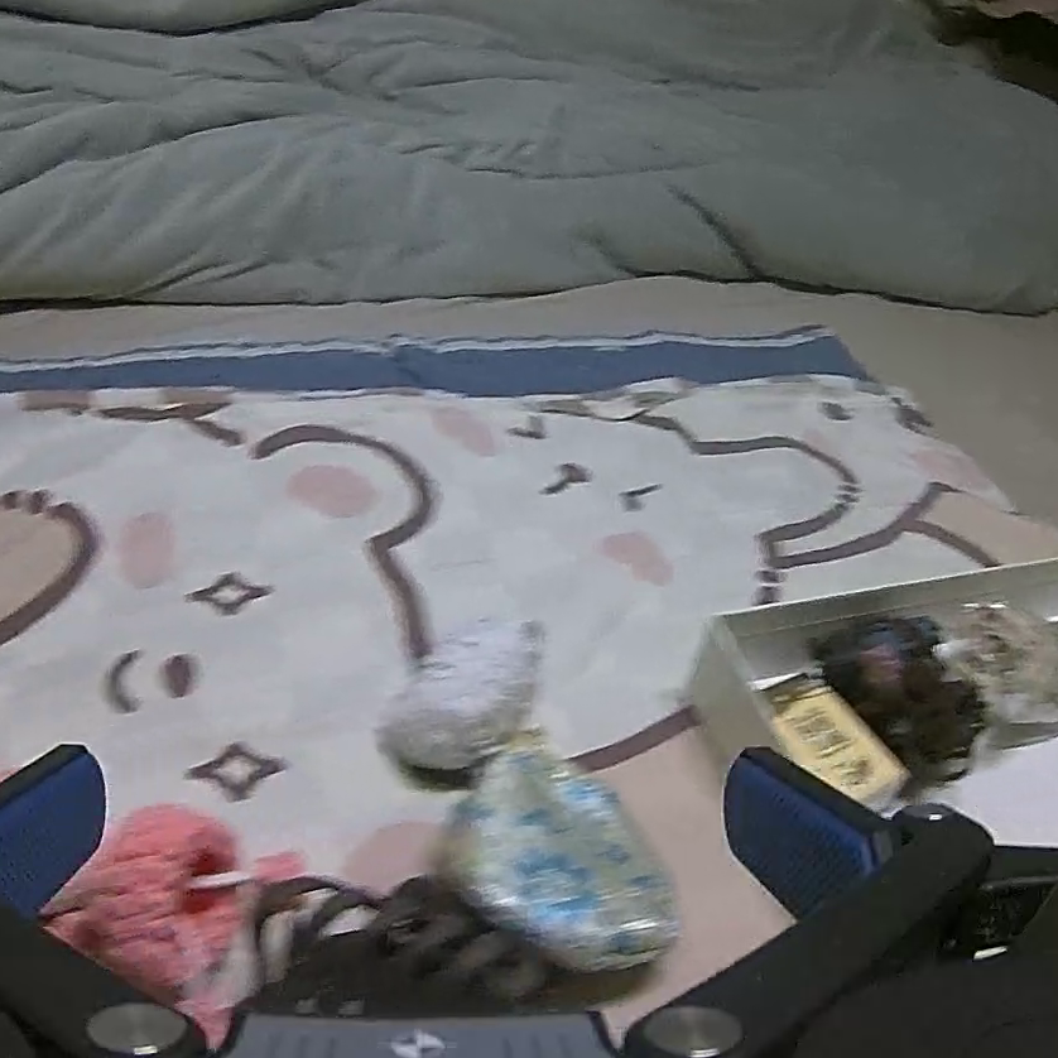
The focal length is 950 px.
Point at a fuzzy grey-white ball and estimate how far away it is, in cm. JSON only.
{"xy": [462, 688], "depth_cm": 36.8}
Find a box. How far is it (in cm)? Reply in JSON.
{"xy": [1049, 581], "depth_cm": 48.7}
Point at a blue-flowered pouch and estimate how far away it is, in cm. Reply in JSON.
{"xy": [563, 859], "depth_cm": 30.1}
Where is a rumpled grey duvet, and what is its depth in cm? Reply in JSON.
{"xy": [292, 145], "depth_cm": 71.0}
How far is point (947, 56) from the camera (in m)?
1.13
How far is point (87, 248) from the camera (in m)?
0.64
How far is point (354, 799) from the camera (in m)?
0.36
